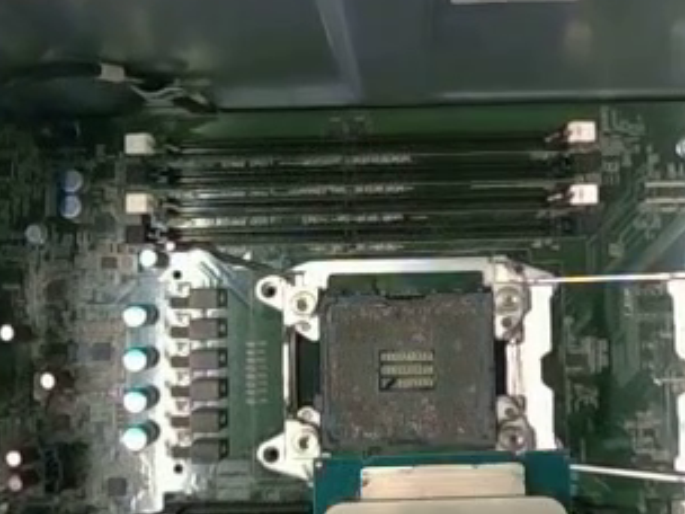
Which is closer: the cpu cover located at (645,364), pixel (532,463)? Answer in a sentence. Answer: Comparing the cpu cover located at (645,364) with pixel (532,463), the nearer to the camera is pixel (532,463).
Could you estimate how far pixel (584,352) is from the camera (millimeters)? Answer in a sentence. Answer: Pixel (584,352) is at a depth of 303 millimetres.
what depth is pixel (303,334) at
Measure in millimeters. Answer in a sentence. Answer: The estimated depth of pixel (303,334) from the camera is 308 millimetres.
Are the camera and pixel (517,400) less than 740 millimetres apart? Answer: Yes
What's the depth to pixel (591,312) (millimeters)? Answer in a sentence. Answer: The z-distance from the camera to pixel (591,312) is 303 millimetres.
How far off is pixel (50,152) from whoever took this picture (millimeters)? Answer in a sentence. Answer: The camera is separated from pixel (50,152) by 320 millimetres.
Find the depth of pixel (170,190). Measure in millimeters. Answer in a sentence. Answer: Judging by eye, pixel (170,190) is 310 millimetres from the camera.
